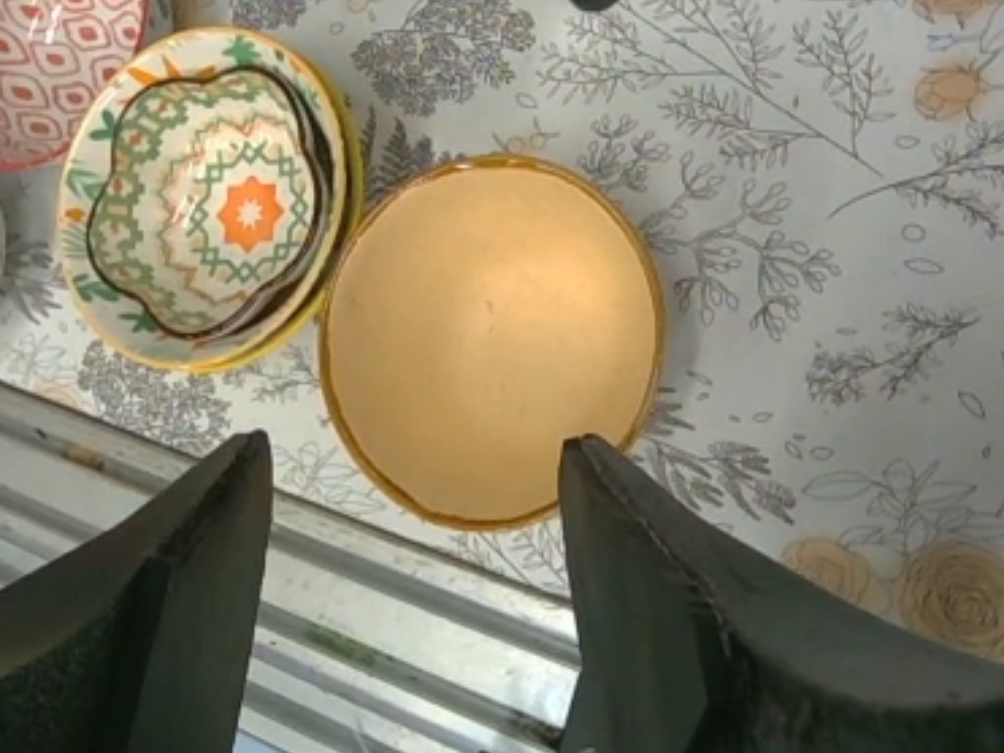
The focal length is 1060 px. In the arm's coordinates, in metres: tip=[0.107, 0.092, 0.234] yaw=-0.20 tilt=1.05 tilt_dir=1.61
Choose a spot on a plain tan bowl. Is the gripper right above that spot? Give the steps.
Plain tan bowl: pixel (493, 331)
Going straight down, the gripper lands at: (680, 416)
Gap right in the picture ≈ -0.062 m
Gap up in the picture ≈ 0.030 m
Picture right, in the arm's axes = (cos(yaw), sin(yaw)) = (cos(-0.20), sin(-0.20)) = (0.980, -0.199)
Picture up, in the arm's axes = (-sin(yaw), cos(yaw)) = (0.199, 0.980)
Move = gap right × picture right + gap up × picture up = -0.062 × (0.980, -0.199) + 0.030 × (0.199, 0.980) = (-0.055, 0.042) m
Target = tip + move = (0.107, 0.092) + (-0.055, 0.042) = (0.052, 0.134) m
Length of the move = √((-0.055)² + 0.042²) = 0.069 m
Lined up (within 0.02 m)? 0.069 ≥ 0.02, so no
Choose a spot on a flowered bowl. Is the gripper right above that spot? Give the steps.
Flowered bowl: pixel (47, 1)
Going straight down, the gripper lands at: (680, 416)
Gap right in the picture ≈ -0.260 m
Gap up in the picture ≈ 0.181 m
Picture right, in the arm's axes = (cos(yaw), sin(yaw)) = (cos(-0.20), sin(-0.20)) = (0.980, -0.199)
Picture up, in the arm's axes = (-sin(yaw), cos(yaw)) = (0.199, 0.980)
Move = gap right × picture right + gap up × picture up = -0.260 × (0.980, -0.199) + 0.181 × (0.199, 0.980) = (-0.219, 0.229) m
Target = tip + move = (0.107, 0.092) + (-0.219, 0.229) = (-0.112, 0.321) m
Length of the move = √((-0.219)² + 0.229²) = 0.317 m
Lined up (within 0.02 m)? 0.317 ≥ 0.02, so no
